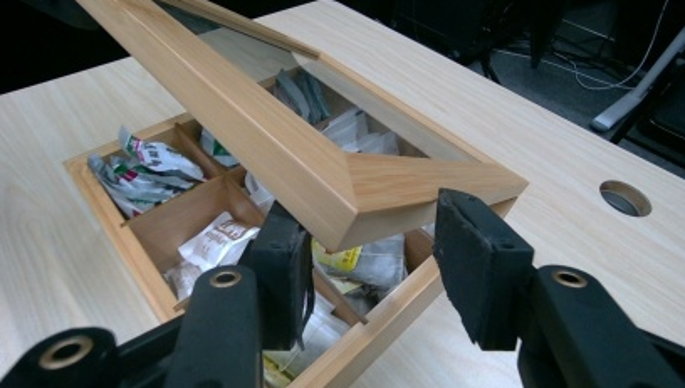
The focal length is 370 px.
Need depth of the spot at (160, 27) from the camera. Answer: It's about 5.4 in away.
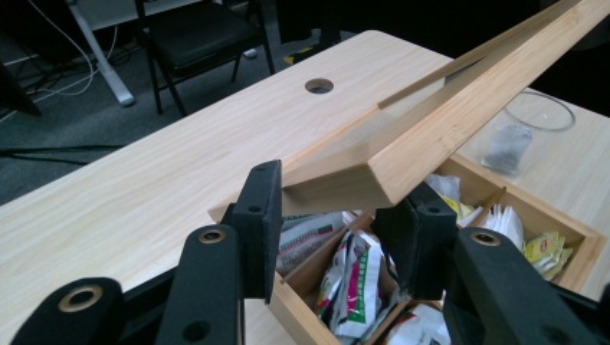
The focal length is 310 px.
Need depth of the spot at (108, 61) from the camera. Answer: It's about 72.6 in away.
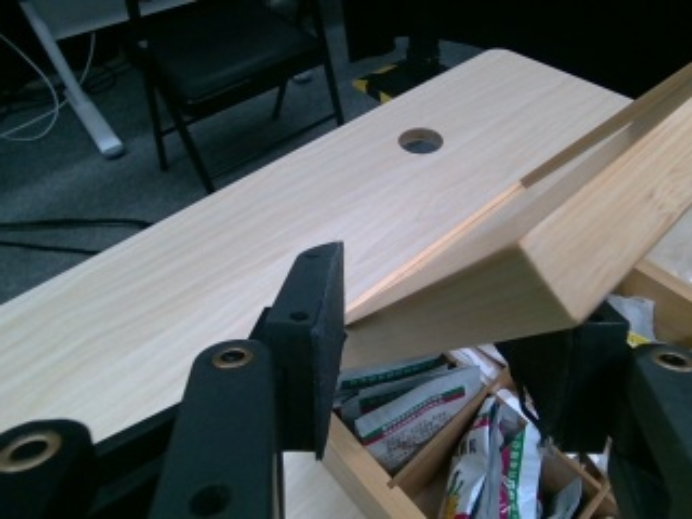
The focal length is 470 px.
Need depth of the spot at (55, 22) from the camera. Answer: It's about 64.7 in away.
